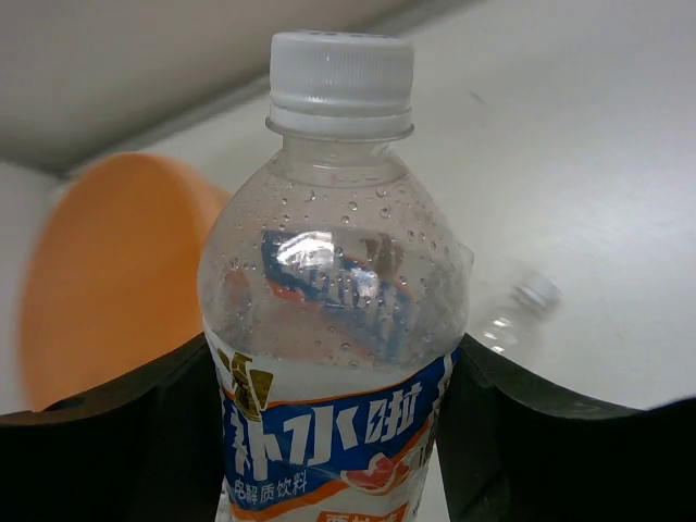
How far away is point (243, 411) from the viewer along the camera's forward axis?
0.089m

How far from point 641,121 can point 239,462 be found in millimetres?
432

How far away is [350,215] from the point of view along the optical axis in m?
0.093

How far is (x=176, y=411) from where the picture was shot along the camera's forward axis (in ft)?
0.285

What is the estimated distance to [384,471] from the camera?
0.300ft

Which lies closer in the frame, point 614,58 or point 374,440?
point 374,440

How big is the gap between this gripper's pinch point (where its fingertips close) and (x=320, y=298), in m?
0.066

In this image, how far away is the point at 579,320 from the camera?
374mm

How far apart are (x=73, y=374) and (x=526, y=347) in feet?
1.361

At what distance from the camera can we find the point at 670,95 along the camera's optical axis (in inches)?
14.51

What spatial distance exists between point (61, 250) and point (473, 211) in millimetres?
394

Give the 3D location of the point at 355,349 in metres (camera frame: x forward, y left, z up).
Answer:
(0.083, -0.001, -0.017)

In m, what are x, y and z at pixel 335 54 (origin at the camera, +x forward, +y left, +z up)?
(0.082, 0.003, 0.040)

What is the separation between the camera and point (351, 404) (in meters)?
0.082

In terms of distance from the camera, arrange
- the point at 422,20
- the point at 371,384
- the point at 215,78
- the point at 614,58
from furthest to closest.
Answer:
the point at 215,78
the point at 422,20
the point at 614,58
the point at 371,384

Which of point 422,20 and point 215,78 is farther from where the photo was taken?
point 215,78

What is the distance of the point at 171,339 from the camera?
46.4 centimetres

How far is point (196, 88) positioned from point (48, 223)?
385 millimetres

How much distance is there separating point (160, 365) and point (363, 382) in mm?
47

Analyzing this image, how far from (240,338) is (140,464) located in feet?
0.090

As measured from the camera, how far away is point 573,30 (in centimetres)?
41.2

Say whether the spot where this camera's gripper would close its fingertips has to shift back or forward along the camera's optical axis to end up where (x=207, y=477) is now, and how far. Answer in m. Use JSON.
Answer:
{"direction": "back", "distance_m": 0.045}

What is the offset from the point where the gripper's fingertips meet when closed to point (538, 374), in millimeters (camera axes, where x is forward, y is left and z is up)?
(233, -174, -80)

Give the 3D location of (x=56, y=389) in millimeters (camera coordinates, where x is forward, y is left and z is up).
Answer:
(370, 256, -110)

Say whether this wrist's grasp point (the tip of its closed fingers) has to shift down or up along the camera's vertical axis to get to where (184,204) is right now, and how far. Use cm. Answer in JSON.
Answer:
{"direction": "up", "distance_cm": 6.1}

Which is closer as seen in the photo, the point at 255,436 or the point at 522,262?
the point at 255,436

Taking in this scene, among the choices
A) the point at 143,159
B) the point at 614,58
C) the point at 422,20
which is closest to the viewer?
the point at 143,159
